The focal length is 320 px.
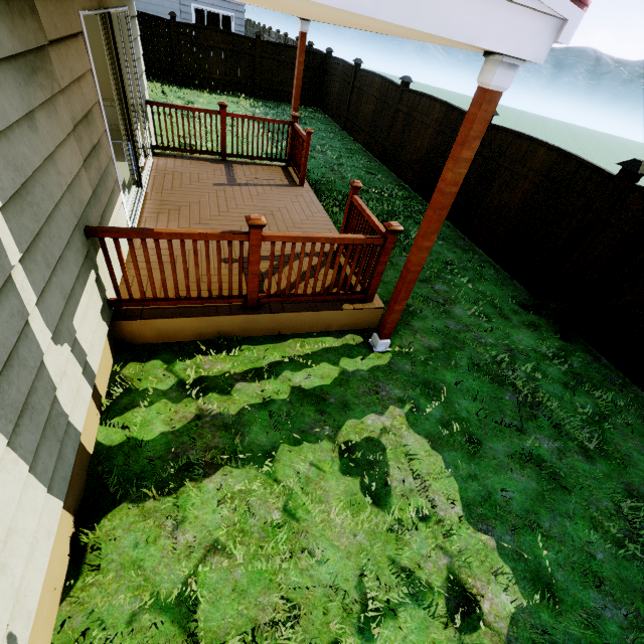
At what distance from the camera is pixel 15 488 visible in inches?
59.9

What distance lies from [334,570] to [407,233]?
5.87m

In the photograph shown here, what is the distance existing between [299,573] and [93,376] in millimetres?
2138

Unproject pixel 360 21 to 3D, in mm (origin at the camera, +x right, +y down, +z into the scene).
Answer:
(290, -2245, 2406)

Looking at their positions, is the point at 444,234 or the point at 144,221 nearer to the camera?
the point at 144,221

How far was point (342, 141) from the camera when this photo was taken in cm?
1145

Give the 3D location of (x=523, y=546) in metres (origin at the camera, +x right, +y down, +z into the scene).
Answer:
(1.63, 1.82, 2.60)

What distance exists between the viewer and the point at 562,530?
2754 millimetres

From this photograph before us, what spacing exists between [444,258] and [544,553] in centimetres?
474

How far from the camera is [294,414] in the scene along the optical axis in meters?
3.11

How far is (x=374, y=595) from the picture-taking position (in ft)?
7.22

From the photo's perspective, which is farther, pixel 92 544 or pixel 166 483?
pixel 166 483

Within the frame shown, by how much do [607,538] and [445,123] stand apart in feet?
26.3

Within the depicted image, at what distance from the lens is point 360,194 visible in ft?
25.7

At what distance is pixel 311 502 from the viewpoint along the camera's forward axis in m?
2.56

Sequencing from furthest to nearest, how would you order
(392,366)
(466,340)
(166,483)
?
(466,340), (392,366), (166,483)

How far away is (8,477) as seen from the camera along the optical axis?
1.48 meters

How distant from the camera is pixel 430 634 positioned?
6.90 feet

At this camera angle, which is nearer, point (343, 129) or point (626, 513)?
point (626, 513)

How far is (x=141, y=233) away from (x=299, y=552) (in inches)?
109

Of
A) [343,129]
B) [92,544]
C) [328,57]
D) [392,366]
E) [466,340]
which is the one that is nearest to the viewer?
[92,544]

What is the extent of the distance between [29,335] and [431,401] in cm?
339

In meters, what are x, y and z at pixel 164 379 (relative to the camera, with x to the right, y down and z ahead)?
(-1.53, 0.56, 3.12)
